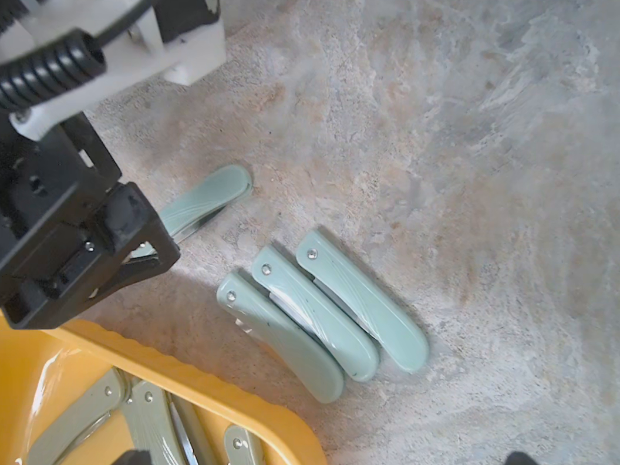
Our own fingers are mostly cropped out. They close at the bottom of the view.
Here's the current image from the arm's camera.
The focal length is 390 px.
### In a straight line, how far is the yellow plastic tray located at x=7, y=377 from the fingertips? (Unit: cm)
27.8 cm

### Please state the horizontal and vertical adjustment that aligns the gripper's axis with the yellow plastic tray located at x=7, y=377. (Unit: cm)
left: 21.6 cm / down: 11.0 cm

